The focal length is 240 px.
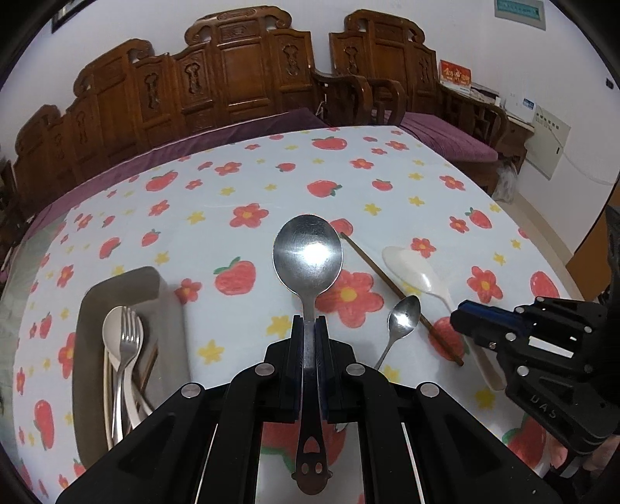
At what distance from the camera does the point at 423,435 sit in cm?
5.1

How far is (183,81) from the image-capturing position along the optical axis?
77.2 cm

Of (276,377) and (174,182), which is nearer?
(276,377)

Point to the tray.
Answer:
(89, 310)

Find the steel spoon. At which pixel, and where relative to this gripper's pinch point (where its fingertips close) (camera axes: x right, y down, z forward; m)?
[307, 252], offset (-0.001, -0.041, 0.011)

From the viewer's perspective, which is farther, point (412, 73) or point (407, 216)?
point (412, 73)

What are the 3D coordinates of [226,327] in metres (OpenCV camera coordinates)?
(-0.083, 0.063, 0.220)

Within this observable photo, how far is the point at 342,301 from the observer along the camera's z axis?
0.24 meters

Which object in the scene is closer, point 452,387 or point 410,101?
point 452,387

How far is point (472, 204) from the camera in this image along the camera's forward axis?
0.35 meters

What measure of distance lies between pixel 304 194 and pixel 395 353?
0.26 meters

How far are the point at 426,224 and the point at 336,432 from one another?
11.20 inches

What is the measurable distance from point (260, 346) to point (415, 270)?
150 mm

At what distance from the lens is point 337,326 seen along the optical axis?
22.1 cm

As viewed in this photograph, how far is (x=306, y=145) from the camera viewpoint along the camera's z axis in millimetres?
479

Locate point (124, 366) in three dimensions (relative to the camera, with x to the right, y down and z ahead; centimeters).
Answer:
(-19.0, 10.5, 17.2)

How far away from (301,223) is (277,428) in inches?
6.38

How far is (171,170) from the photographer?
45.4cm

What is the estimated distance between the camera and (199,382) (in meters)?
0.18
